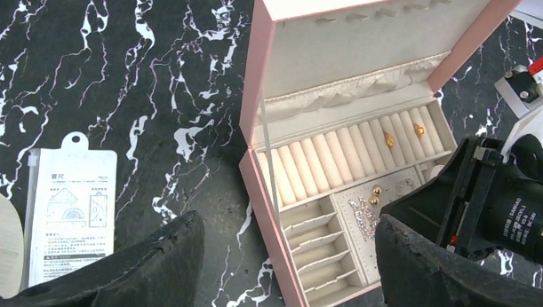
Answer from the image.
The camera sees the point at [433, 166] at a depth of 42.7 cm.
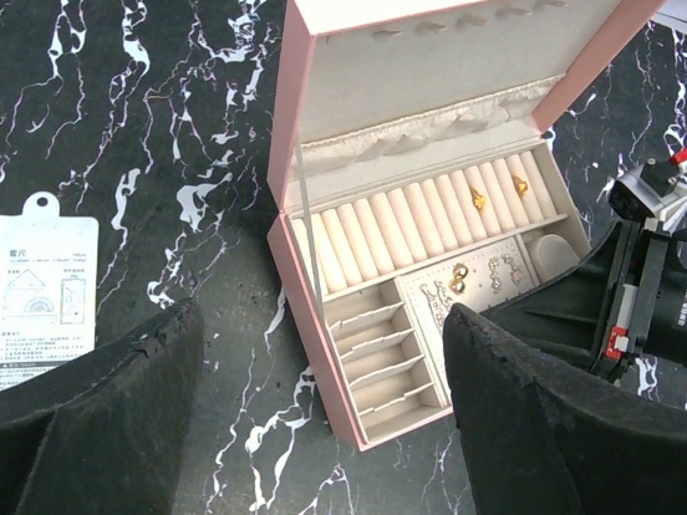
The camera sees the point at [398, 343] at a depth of 40.3 cm.
